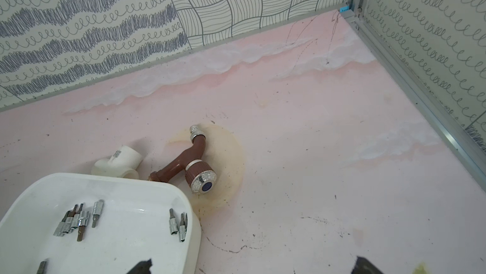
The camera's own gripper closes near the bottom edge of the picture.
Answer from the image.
Q1. How much left-right adjustment before the fingers are lined up with the brown tap?
A1. 8.1 centimeters left

Q2. The white pipe elbow closer than 60 centimeters to the fingertips? Write 1 for yes and 0 for no.
A2. 1

